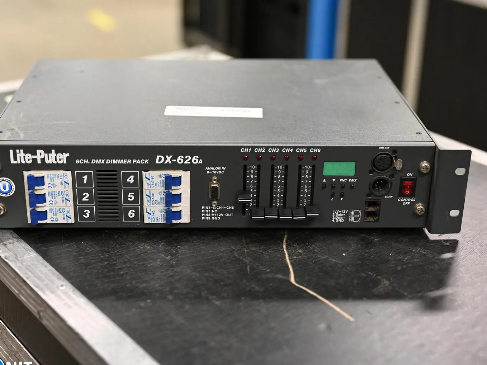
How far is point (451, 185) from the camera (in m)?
0.761
